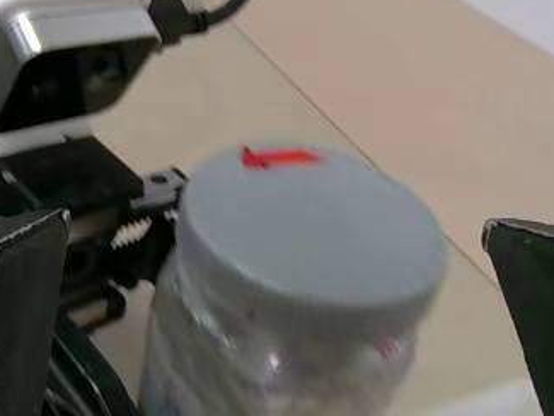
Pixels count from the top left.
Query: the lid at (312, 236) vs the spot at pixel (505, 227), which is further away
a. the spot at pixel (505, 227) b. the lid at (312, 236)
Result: b. the lid at (312, 236)
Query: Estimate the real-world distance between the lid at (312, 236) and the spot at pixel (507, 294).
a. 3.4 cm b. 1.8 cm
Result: a. 3.4 cm
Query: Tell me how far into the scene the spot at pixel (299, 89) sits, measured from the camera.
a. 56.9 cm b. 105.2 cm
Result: a. 56.9 cm
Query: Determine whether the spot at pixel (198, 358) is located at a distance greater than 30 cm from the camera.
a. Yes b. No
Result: b. No
